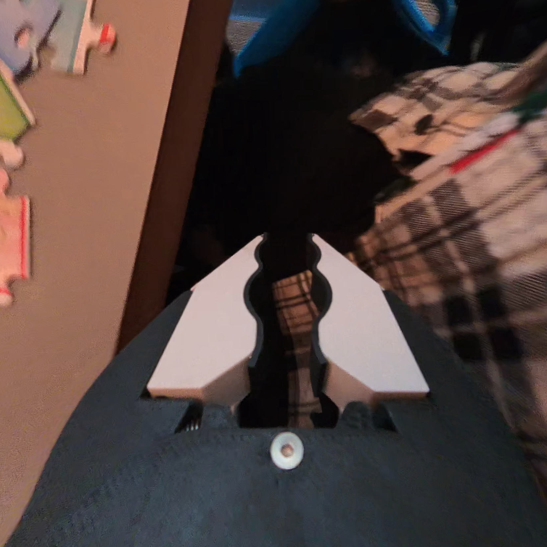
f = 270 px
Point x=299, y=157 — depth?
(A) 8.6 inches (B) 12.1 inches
(A) 8.6 inches
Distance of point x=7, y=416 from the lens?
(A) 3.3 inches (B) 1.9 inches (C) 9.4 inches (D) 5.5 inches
(D) 5.5 inches
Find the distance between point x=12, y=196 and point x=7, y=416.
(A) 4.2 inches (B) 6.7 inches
(A) 4.2 inches
